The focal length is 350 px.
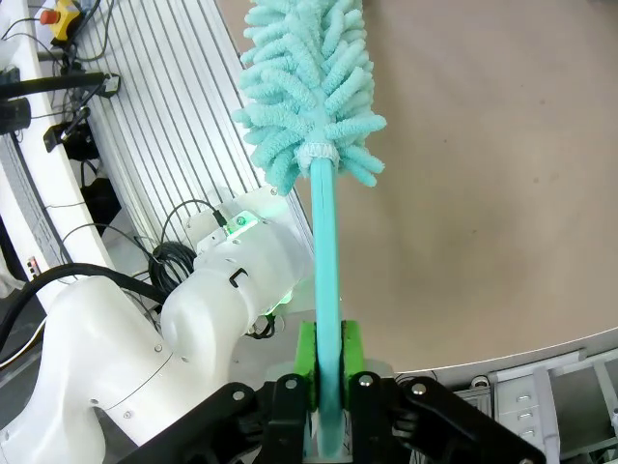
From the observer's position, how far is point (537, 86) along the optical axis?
26.9cm

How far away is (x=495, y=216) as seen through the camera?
338mm

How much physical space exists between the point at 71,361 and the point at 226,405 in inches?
11.24

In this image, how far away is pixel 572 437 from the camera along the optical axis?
127.9cm

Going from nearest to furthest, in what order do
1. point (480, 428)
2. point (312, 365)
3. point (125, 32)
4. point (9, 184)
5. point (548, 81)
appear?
point (480, 428)
point (312, 365)
point (548, 81)
point (125, 32)
point (9, 184)

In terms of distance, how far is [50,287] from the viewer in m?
0.87

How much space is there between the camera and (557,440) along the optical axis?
36.13 inches

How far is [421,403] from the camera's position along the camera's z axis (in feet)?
0.29

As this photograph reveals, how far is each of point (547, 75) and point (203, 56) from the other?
519mm

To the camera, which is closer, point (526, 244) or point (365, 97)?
point (365, 97)

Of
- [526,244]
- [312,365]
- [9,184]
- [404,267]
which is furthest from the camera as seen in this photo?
[9,184]

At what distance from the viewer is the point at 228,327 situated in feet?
1.39

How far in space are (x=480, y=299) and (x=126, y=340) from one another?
1.305ft

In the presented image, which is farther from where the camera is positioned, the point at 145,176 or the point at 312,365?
the point at 145,176

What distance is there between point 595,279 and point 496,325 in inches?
5.57

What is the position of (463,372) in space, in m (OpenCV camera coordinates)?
(0.724, 0.609, 1.420)

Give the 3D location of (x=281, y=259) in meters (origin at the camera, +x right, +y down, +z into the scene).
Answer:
(-0.042, 0.030, 0.564)

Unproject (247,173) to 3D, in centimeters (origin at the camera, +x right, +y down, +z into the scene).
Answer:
(-10.3, -11.5, 58.3)

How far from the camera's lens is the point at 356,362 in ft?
0.38

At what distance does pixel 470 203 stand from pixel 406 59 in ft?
0.54

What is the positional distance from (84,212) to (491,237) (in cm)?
75.3

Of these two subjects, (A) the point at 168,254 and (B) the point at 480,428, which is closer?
(B) the point at 480,428

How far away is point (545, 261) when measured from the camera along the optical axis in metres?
0.33
